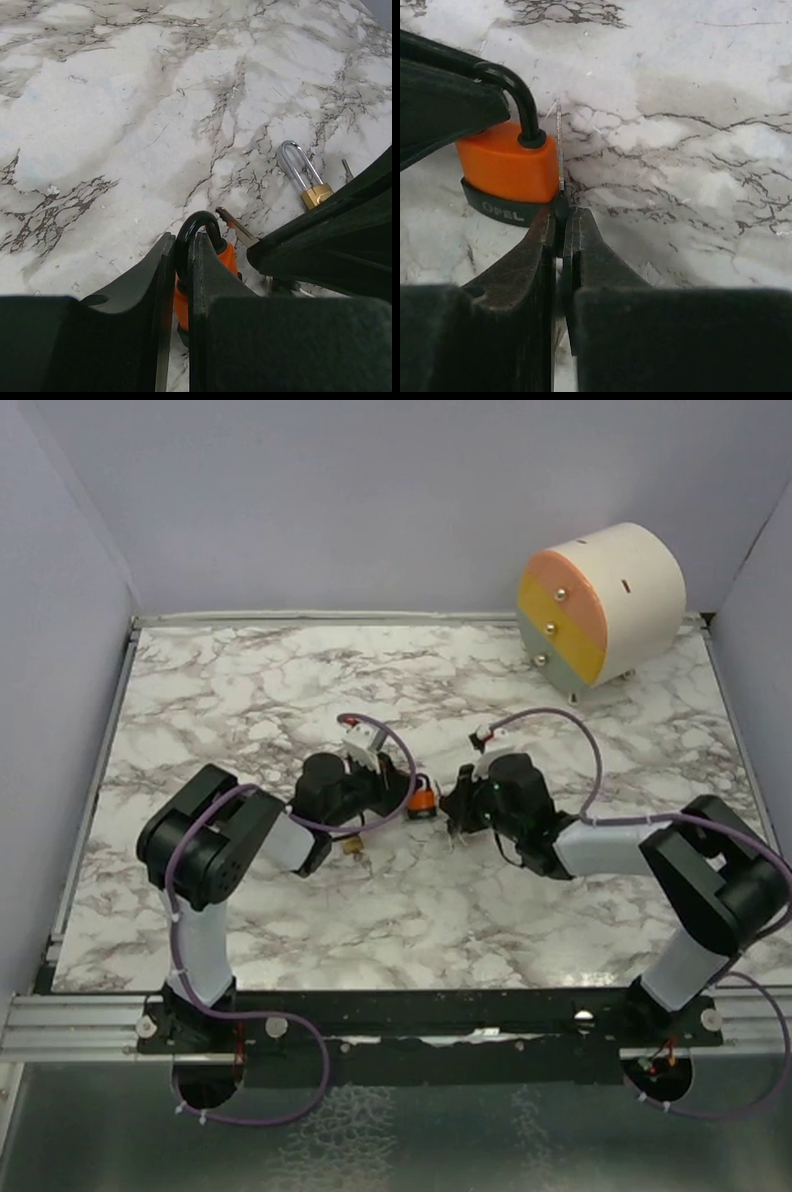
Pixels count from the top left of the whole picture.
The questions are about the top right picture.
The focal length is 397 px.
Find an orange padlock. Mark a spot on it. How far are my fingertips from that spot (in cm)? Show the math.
Where the fingertips would meet: pixel (565, 215), depth ≈ 14.9 cm
Orange padlock: pixel (508, 165), depth ≈ 15.2 cm
Ahead = object depth - fingertip depth = 15.2 - 14.9 = 0.3 cm
Right of the fingertips ≈ -2.2 cm
Down from the fingertips ≈ -1.9 cm
Straight-line distance = sqrt(ahead^2 + right^2 + down^2) = sqrt(0.3^2 + (-2.2)^2 + (-1.9)^2) = 2.9 cm
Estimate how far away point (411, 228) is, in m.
0.211
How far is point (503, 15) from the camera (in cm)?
21.2
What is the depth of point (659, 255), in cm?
16.8
